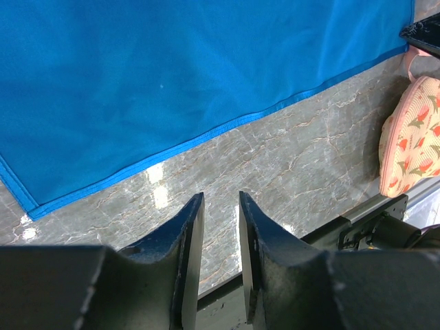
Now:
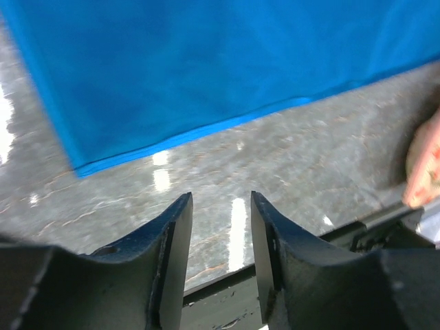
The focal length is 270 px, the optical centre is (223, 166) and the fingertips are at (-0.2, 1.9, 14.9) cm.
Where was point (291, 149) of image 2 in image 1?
[255, 160]
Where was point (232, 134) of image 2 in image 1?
[192, 155]
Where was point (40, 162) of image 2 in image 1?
[4, 209]
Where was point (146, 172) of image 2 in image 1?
[112, 203]
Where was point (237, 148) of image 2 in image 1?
[199, 167]
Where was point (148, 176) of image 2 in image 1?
[115, 206]
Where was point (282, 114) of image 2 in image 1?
[239, 130]
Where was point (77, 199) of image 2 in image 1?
[47, 237]
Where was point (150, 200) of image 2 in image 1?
[120, 228]
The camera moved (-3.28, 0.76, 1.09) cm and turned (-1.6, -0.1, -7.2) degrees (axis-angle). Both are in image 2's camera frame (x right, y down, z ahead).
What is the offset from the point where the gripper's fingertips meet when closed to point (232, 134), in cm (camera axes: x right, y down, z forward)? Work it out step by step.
Same point in image 1: (192, 155)
Lens distortion: small
Corrected for the turn = (192, 155) rotated by (1.6, 0.1, 7.2) degrees = (195, 144)
Disparity in x = 195 - 232 = -37 px
Pixels from centre = 195 - 223 = -28 px
Depth = (focal length × move right - pixels from centre × move ahead) / disparity = (270 × (-3.28) - (-28) × 1.09) / (-37) = (-885.6 - (-30.52)) / (-37) = -855.08 / (-37) = 23.1 cm
Right of the camera = (x - centre x) × depth / focal length = (232 - 223) × 23.1 / 270 = 0.8 cm
Down from the camera = (y - centre y) × depth / focal length = (134 - 166) × 23.1 / 270 = -2.7 cm
Offset = (right, down, depth) - fingertips = (0.8, -2.7, 23.1) - (-0.2, 1.9, 14.9) = (1.0, -4.6, 8.2) cm
Between the fingers? no
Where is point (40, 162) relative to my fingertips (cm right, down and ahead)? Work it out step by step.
Same point in image 1: (4, 209)
Lens distortion: small
Corrected for the turn = (4, 209) rotated by (1.6, 0.1, 7.2) degrees = (2, 174)
Disparity in x = 2 - 40 = -38 px
Pixels from centre = 2 - 223 = -221 px
Depth = (focal length × move right - pixels from centre × move ahead) / disparity = (270 × (-3.28) - (-221) × 1.09) / (-38) = (-885.6 - (-240.89)) / (-38) = -644.71 / (-38) = 17.0 cm
Right of the camera ≈ -11.7 cm
Down from the camera ≈ -0.2 cm
Offset = (right, down, depth) - fingertips = (-11.7, -0.2, 17.0) - (-0.2, 1.9, 14.9) = (-11.5, -2.1, 2.1) cm
Between the fingers? no
